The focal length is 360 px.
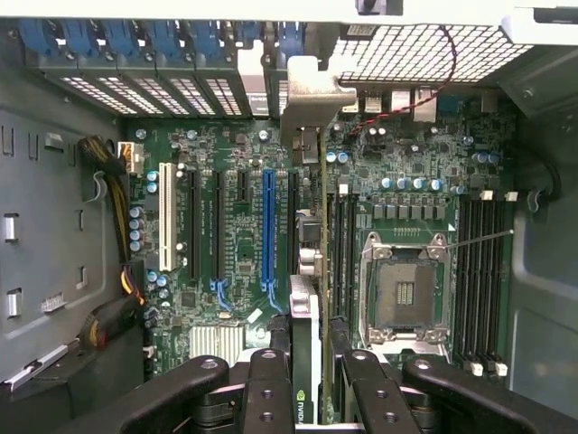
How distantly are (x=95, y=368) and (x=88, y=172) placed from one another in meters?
0.129

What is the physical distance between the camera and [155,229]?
0.960 feet

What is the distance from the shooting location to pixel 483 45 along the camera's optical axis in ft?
0.637

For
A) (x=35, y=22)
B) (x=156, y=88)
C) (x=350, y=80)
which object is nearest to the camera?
(x=35, y=22)

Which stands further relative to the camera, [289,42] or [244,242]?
[244,242]

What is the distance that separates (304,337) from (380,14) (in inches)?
5.21

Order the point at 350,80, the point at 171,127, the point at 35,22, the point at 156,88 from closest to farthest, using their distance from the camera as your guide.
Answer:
the point at 35,22
the point at 156,88
the point at 350,80
the point at 171,127

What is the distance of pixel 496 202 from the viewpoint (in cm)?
29.1

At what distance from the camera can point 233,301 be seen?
297 millimetres

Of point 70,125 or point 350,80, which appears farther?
point 350,80

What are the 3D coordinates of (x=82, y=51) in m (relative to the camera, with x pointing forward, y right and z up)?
(0.175, -0.102, 0.084)

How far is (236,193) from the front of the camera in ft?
0.961

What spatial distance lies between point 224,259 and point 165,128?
11.7 centimetres

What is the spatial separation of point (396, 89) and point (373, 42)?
77 millimetres

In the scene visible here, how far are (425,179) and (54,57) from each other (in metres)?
0.265

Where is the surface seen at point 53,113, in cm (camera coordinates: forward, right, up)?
(20.5, -13.7, 6.3)

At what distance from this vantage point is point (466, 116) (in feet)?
0.957

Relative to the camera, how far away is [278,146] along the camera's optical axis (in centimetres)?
29.3

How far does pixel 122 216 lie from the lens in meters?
0.281

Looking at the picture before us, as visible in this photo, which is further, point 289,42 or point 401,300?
point 401,300

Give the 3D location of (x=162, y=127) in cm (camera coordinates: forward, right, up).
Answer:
(29.0, -10.3, 7.7)

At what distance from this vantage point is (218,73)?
0.624 ft

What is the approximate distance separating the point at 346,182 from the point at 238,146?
0.303 feet
